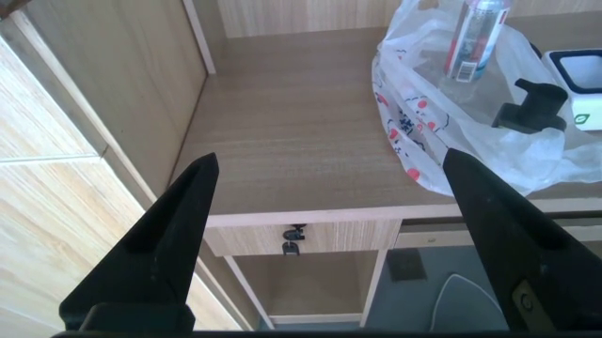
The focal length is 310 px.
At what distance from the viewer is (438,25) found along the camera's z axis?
467mm

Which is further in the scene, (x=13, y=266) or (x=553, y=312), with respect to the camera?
(x=13, y=266)

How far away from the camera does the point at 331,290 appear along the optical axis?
2.775 ft

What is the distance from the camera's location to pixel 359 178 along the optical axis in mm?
399

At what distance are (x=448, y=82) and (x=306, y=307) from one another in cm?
65.1

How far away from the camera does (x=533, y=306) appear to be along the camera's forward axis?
3.09 inches

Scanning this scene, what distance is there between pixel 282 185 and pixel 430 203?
183 mm

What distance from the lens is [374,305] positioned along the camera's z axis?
94.0cm

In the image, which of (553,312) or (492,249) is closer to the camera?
(553,312)

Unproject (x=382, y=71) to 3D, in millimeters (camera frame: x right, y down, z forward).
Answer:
(117, -151, 450)

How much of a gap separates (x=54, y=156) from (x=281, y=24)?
0.487 meters

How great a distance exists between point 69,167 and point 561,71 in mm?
612

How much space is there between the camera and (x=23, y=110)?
257 mm

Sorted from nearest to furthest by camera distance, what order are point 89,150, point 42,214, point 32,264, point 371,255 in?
point 89,150
point 42,214
point 32,264
point 371,255

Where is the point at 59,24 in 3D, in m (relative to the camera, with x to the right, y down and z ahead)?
(-0.196, -0.121, 0.244)

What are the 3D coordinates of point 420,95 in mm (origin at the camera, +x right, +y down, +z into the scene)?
(146, -99, 380)

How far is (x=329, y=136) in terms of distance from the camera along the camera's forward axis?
44.9 centimetres

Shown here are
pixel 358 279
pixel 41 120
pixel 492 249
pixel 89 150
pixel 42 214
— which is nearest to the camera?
pixel 492 249

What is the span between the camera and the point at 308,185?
15.67 inches

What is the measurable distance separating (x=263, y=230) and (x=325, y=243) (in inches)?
3.97

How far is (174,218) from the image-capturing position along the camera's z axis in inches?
3.68

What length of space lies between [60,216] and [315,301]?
637 mm

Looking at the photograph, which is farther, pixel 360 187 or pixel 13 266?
pixel 13 266
